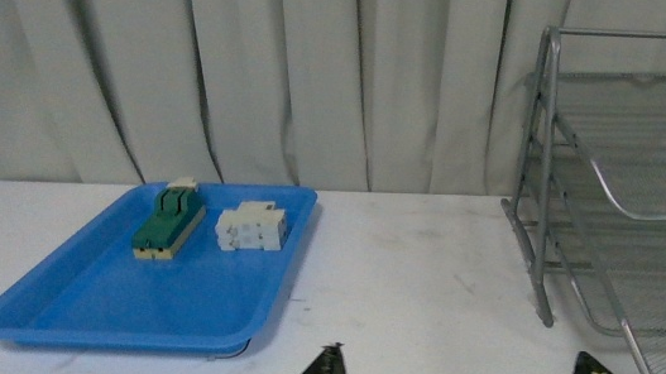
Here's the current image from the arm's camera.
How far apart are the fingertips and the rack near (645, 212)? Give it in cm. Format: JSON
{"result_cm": 33.4}
